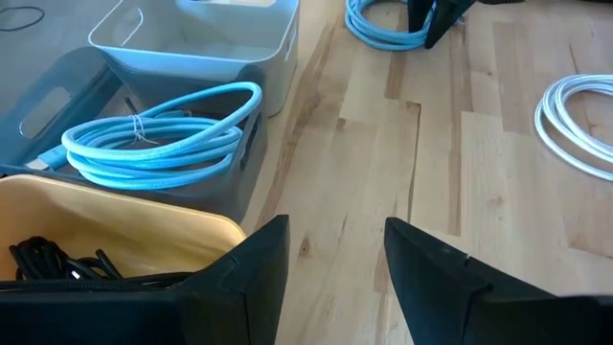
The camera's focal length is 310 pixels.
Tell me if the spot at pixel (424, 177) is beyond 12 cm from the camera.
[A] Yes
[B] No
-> A
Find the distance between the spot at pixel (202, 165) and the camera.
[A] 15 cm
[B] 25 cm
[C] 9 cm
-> B
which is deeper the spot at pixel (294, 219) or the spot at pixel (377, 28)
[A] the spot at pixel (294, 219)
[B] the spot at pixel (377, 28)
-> B
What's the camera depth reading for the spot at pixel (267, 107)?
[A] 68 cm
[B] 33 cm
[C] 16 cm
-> B
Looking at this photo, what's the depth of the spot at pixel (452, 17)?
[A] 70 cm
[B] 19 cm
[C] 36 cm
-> C
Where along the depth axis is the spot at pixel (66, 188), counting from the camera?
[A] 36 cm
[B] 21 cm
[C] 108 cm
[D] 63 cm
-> B
